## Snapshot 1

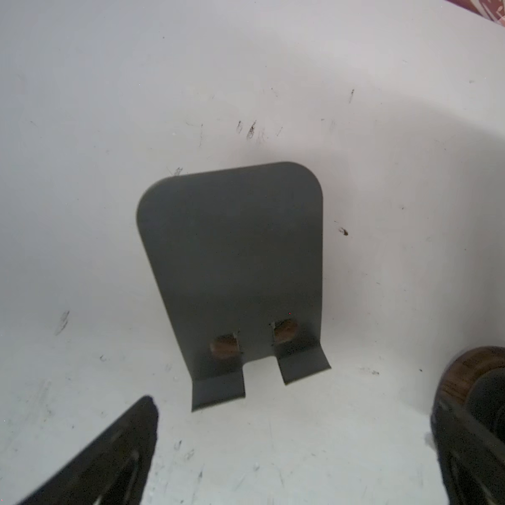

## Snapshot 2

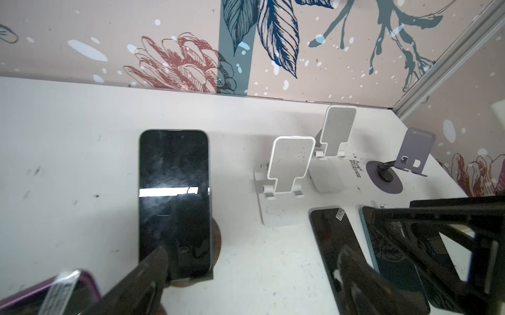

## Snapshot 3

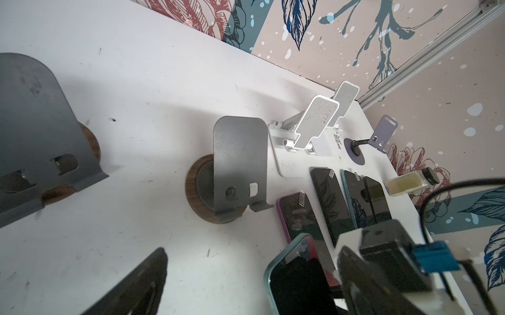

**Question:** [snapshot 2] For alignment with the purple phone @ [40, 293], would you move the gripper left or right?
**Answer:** Left.

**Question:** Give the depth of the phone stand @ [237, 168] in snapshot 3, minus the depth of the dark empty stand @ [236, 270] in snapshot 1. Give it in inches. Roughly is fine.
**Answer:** 3 inches.

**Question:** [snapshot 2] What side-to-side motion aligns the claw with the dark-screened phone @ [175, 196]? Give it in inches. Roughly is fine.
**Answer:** 3 inches left.

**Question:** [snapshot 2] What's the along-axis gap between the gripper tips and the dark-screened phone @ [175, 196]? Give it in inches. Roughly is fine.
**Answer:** 3 inches.

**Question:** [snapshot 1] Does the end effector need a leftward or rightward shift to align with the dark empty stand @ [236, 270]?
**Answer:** Left.

